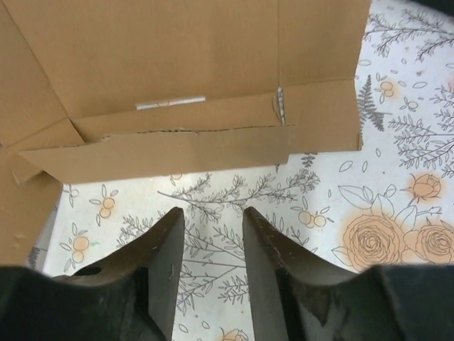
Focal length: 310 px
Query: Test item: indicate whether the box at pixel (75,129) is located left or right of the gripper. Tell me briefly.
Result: Left, I think.
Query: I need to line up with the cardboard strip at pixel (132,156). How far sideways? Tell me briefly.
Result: Just about 5.6cm left.
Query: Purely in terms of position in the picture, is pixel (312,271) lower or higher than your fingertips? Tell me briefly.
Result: In the picture, pixel (312,271) appears lower than the fingertips.
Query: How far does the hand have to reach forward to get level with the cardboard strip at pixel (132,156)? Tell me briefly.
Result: I'd say 6.7cm.
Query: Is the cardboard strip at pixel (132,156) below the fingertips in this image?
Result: No.
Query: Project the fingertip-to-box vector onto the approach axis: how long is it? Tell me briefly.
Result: Roughly 10.8cm ahead of the tips.
